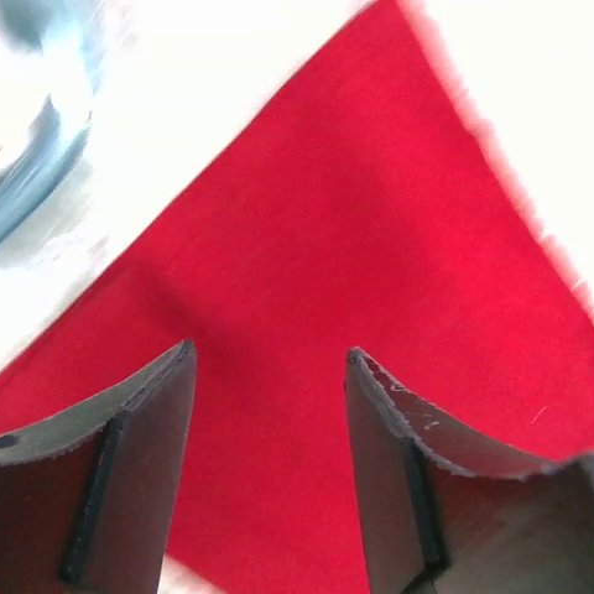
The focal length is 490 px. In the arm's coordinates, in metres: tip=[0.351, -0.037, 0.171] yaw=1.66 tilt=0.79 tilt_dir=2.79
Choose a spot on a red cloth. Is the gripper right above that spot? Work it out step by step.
Red cloth: pixel (355, 222)
Going straight down, the gripper lands at: (178, 286)
Error right in the image: about 0.117 m
Error up in the image: about 0.038 m
Image right, in the arm's axes = (cos(yaw), sin(yaw)) = (cos(1.66), sin(1.66)) = (-0.089, 0.996)
Image up, in the arm's axes = (-sin(yaw), cos(yaw)) = (-0.996, -0.089)
Move = error right * image right + error up * image up = 0.117 * (-0.089, 0.996) + 0.038 * (-0.996, -0.089) = (-0.048, 0.113) m
Goal = tip + move = (0.351, -0.037) + (-0.048, 0.113) = (0.303, 0.076) m
Distance to move = sqrt((-0.048)^2 + 0.113^2) = 0.123 m
Lined up (within 0.02 m)? 0.123 >= 0.02, so no
